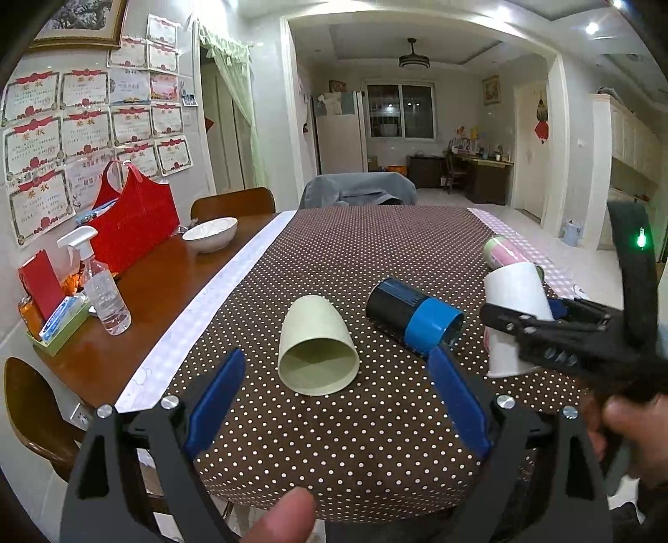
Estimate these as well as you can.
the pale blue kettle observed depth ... pale blue kettle not visible
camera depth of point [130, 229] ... 0.633 m
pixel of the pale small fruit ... not in this picture
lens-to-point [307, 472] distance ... 0.174 m
